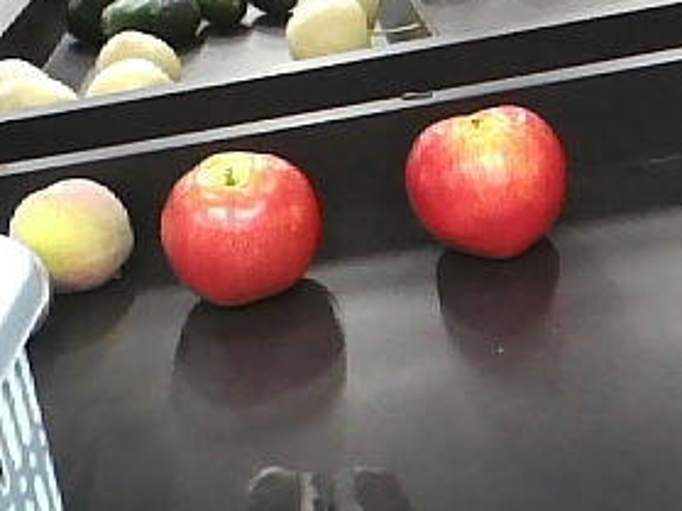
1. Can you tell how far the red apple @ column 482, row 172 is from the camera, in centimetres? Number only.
70.9
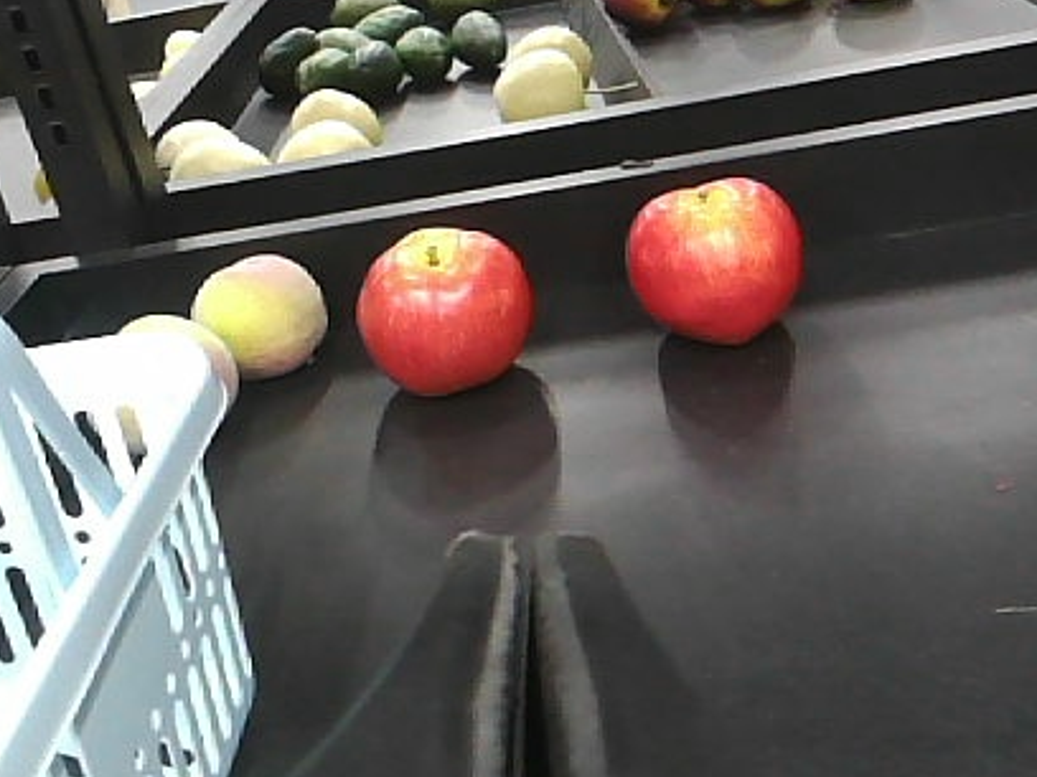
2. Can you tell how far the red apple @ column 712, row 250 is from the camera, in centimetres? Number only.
67.0
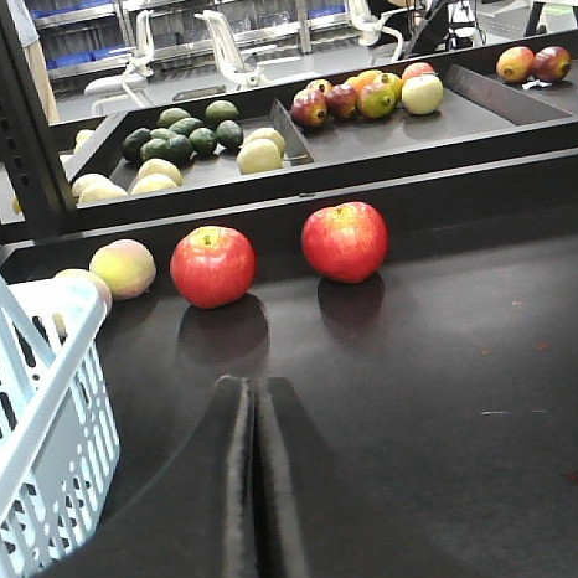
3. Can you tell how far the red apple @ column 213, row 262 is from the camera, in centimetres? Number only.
67.4
